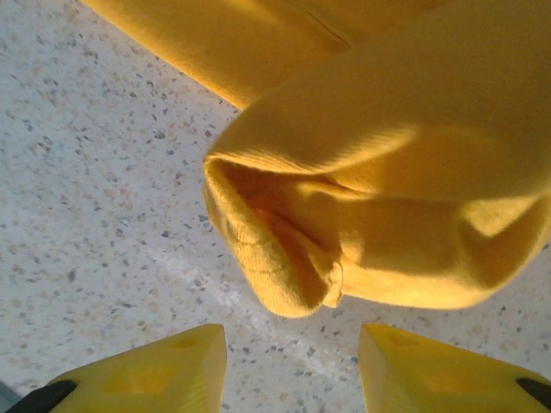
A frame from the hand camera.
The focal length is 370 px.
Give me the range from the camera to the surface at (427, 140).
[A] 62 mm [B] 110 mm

[A] 62 mm

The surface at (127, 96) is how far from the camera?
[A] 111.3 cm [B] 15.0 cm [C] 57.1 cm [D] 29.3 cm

[B] 15.0 cm

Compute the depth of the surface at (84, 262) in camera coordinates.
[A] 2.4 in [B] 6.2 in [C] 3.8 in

[B] 6.2 in

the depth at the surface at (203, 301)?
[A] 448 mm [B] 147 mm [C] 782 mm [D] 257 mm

[B] 147 mm

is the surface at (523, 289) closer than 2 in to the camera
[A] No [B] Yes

[A] No

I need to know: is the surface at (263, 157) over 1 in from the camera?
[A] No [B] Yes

[B] Yes

